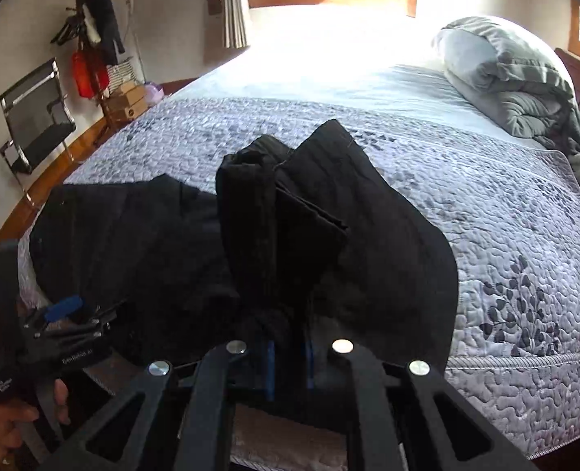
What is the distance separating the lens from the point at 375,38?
131.9 cm

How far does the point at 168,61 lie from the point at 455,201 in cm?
270.6

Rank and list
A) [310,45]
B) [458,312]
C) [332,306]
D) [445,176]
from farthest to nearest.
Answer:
[310,45] → [445,176] → [458,312] → [332,306]

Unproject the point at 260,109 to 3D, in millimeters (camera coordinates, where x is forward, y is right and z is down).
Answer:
(616, -80, -342)

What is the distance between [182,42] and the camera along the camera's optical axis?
1678 millimetres

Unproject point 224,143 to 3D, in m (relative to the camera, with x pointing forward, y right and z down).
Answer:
(0.496, -0.139, -0.197)

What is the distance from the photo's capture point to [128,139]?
566 mm

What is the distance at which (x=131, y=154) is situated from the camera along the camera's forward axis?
50.0 centimetres

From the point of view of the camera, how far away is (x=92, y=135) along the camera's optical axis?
1.651 meters

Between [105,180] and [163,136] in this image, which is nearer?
[105,180]

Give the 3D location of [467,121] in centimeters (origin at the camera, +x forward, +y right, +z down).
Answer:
(60.3, 57.9, -37.5)

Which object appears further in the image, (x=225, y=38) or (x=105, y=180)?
(x=225, y=38)

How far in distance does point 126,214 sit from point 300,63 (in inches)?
42.78

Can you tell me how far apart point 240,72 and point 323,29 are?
1.071 m

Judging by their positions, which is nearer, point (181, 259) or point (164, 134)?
point (181, 259)

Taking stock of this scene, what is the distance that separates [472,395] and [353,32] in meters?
2.059

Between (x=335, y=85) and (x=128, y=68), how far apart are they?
2.157 meters

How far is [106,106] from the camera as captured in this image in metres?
1.485

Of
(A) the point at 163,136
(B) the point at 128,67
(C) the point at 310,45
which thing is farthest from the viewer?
(B) the point at 128,67

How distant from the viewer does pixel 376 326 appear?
0.123 meters

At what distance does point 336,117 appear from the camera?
58.1 cm

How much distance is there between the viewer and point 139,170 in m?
0.444

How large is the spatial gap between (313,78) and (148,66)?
2.227 meters
